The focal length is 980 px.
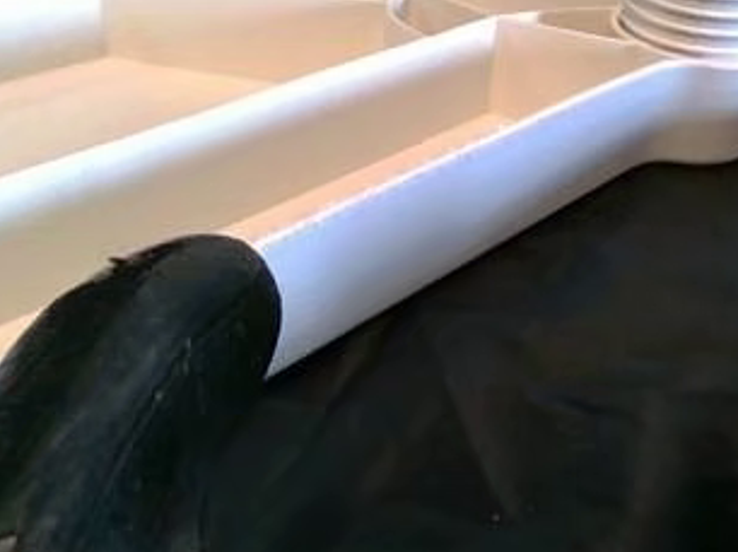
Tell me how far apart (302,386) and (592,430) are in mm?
60

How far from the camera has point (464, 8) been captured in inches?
12.69

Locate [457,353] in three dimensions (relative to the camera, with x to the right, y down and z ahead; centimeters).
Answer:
(1.9, 1.7, 21.7)

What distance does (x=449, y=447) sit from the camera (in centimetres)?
19.4

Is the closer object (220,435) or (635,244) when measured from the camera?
(220,435)

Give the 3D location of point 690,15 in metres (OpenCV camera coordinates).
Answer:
(0.095, -0.077, 0.275)

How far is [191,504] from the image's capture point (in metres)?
0.084

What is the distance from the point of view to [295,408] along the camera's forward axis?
8.05 inches

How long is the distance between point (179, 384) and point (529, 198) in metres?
0.180

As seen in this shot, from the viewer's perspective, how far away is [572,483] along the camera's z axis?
0.185m

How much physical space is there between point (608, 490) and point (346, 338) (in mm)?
68

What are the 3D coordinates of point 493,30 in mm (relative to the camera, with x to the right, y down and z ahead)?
(37, -75, 290)

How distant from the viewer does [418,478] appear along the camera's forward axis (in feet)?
0.611

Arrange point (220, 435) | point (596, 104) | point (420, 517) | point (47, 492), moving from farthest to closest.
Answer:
1. point (596, 104)
2. point (420, 517)
3. point (220, 435)
4. point (47, 492)

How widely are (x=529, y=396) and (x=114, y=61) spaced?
183 mm

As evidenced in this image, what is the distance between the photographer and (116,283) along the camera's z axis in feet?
0.274

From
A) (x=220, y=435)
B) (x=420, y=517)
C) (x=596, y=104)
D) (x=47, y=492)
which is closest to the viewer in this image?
(x=47, y=492)

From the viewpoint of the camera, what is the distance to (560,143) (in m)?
0.245

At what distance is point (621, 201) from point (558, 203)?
0.022 metres

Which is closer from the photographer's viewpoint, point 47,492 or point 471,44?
point 47,492

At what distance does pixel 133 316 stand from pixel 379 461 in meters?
0.119

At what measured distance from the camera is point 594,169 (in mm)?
269

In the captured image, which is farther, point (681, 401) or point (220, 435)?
point (681, 401)
